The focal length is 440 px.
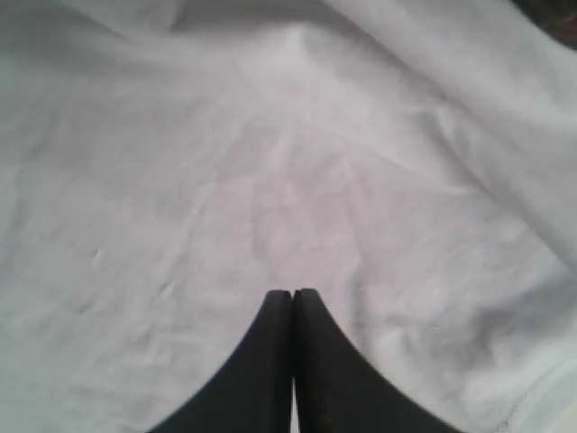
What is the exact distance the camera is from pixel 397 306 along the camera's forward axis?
191 millimetres

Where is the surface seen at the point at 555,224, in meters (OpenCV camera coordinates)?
(0.111, 0.010, 0.185)

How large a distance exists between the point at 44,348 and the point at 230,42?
0.157 metres

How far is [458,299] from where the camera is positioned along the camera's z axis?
18.9 cm

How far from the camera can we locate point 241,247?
193mm

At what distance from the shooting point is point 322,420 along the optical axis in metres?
0.063

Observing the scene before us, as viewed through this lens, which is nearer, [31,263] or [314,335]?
[314,335]

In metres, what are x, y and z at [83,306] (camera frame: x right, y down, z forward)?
(-0.090, 0.047, 0.198)

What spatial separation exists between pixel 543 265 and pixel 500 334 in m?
0.034

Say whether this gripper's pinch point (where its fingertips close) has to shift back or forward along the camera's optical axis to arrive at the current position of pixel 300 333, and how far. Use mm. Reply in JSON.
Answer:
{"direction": "back", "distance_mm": 26}

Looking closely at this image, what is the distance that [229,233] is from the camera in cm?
19.2

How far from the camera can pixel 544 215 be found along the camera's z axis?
0.606 ft

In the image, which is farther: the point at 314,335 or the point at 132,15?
the point at 132,15

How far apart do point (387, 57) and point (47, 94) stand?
143 mm

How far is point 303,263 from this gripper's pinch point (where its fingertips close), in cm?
7.2

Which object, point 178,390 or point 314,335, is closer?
point 314,335

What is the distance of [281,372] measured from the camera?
0.079 meters

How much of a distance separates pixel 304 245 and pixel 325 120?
54mm

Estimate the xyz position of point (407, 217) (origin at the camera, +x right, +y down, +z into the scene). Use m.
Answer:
(0.051, 0.008, 0.188)

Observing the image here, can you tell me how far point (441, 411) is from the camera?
0.633 ft

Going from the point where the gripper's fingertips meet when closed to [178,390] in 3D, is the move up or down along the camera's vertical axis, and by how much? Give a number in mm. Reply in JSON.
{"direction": "down", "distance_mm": 51}

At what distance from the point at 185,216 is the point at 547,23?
0.512ft

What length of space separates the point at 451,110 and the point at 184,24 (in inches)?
4.42

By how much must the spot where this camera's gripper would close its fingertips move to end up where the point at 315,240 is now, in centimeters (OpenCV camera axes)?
(1.0, -1.6, 7.1)

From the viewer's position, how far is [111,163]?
19.3 cm
